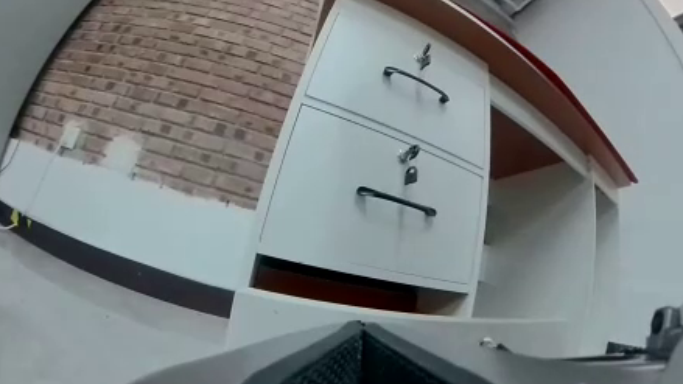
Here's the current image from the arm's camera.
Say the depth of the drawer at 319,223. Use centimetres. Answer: 26.2
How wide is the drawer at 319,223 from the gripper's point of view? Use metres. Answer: 0.181
